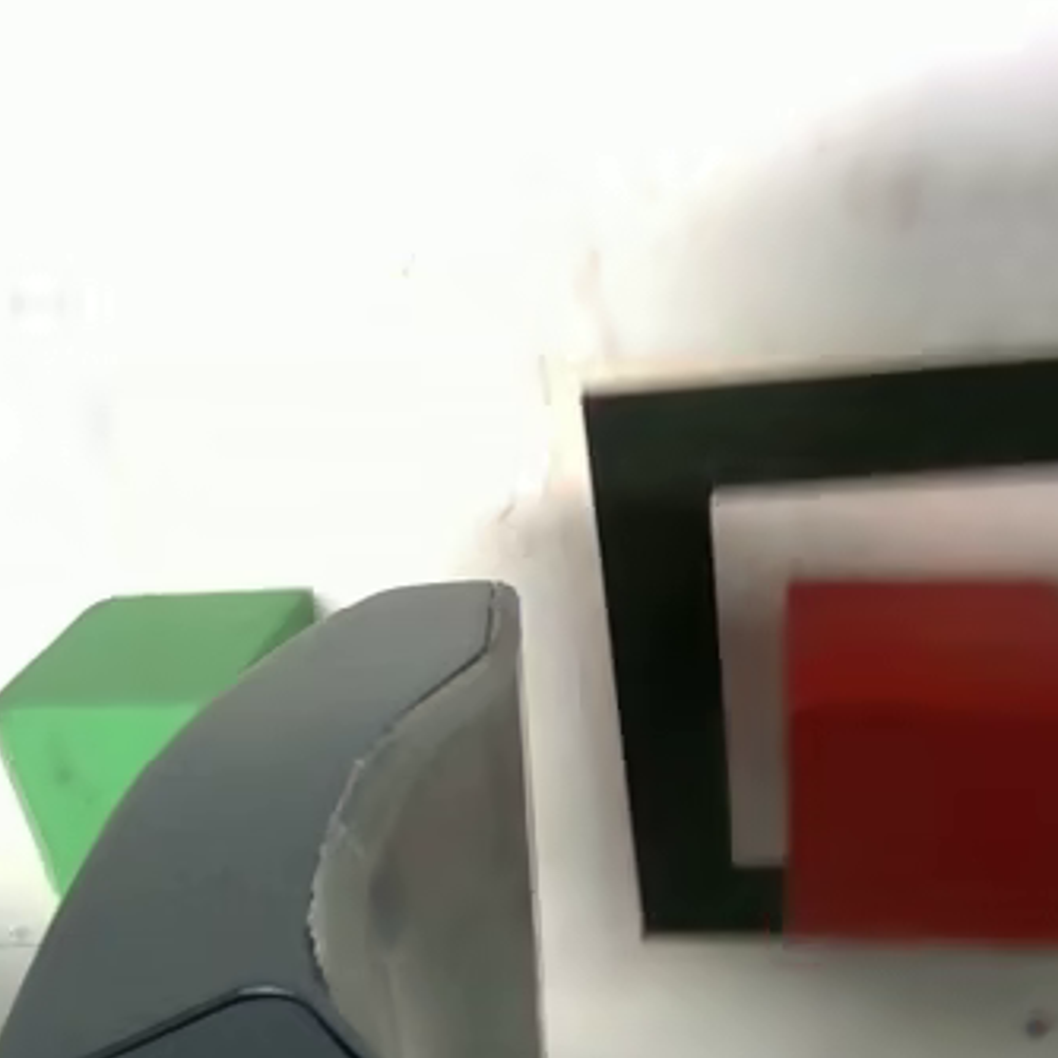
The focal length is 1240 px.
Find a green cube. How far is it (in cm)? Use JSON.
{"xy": [140, 663], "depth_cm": 19.2}
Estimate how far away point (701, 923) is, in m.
0.23
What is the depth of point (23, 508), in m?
0.21
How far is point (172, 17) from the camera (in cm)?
16.9
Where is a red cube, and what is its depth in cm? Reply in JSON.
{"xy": [948, 707], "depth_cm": 15.8}
